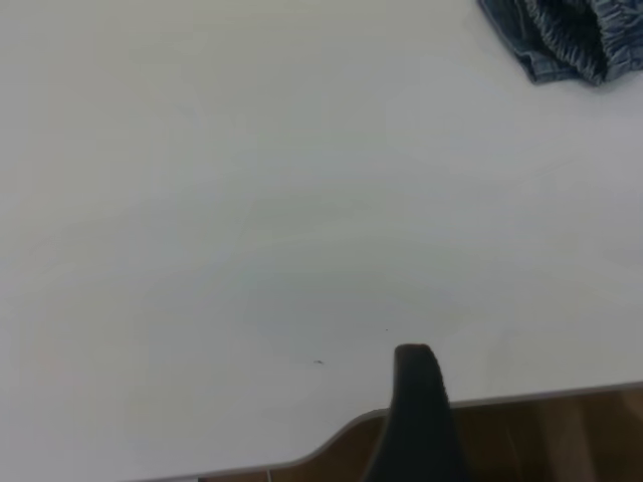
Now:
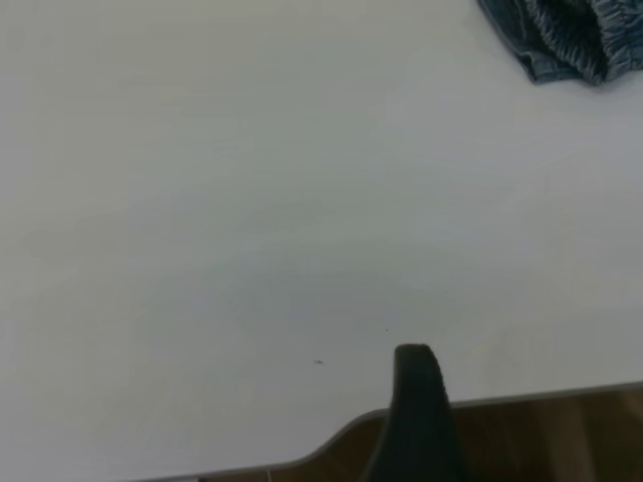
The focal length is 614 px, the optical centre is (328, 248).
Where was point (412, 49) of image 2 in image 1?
[412, 50]
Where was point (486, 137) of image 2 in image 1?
[486, 137]
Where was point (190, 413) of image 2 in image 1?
[189, 413]
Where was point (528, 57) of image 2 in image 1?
[528, 57]
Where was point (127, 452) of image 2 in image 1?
[125, 452]
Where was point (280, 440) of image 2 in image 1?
[279, 440]
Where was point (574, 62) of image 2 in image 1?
[573, 63]
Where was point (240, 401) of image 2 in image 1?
[239, 401]
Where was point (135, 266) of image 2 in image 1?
[134, 266]
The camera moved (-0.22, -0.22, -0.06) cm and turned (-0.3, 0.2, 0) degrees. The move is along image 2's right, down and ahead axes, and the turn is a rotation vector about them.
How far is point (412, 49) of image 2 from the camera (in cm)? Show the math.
Same point in image 1: (412, 50)
Lens distortion: small
Corrected for the turn = (412, 50) rotated by (0.3, -0.2, 0) degrees = (410, 47)
Parallax in x = 410 - 412 = -2 px, too small to triangulate
Estimated depth: about 47.7 cm
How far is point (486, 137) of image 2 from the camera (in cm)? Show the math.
Same point in image 1: (486, 137)
Lens distortion: small
Corrected for the turn = (486, 137) rotated by (0.3, -0.2, 0) degrees = (484, 134)
Parallax in y = 134 - 137 = -3 px, too small to triangulate
Estimated depth: about 45.4 cm
